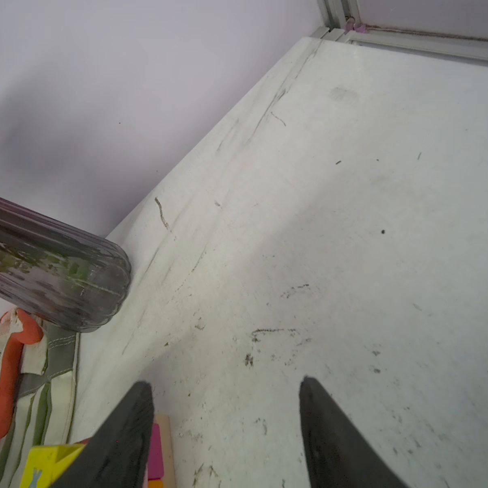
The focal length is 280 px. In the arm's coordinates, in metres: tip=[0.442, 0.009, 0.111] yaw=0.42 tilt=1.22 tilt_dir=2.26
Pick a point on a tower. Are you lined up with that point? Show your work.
Tower: pixel (160, 443)
Going straight down, the gripper lands at: (317, 420)
Offset right in the picture ≈ -0.105 m
Offset up in the picture ≈ -0.008 m
Picture right, in the arm's axes = (cos(yaw), sin(yaw)) = (cos(0.42), sin(0.42)) = (0.913, 0.408)
Picture up, in the arm's axes = (-sin(yaw), cos(yaw)) = (-0.408, 0.913)
Move = offset right × picture right + offset up × picture up = -0.105 × (0.913, 0.408) + (-0.008) × (-0.408, 0.913) = (-0.093, -0.050) m
Goal = tip + move = (0.442, 0.009) + (-0.093, -0.050) = (0.349, -0.041) m
Length of the move = √((-0.093)² + (-0.050)²) = 0.106 m
Lined up (within 0.02 m)? 0.106 ≥ 0.02, so no
